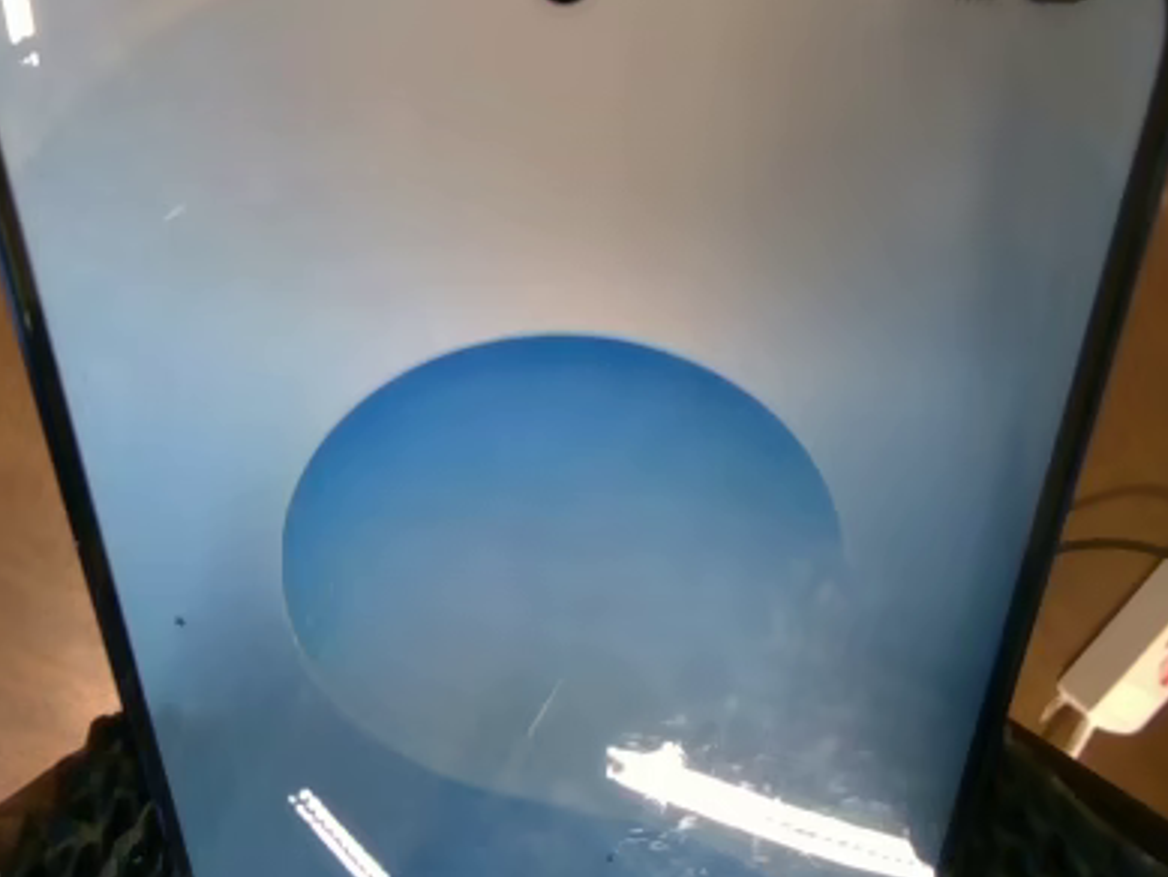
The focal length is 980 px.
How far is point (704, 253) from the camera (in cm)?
6.8
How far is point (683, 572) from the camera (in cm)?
7.8
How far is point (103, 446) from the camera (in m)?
0.07
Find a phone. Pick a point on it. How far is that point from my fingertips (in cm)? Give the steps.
Where the fingertips would meet: at (562, 774), depth ≈ 9.5 cm
Phone: at (565, 226), depth ≈ 6.7 cm
Forward = object depth − fingertip depth = 6.7 − 9.5 = -2.8 cm
Right of the fingertips ≈ 0.1 cm
Down from the fingertips ≈ -4.8 cm
Distance = √(forward² + right² + down²) = √((-2.8)² + 0.1² + (-4.8)²) = 5.6 cm
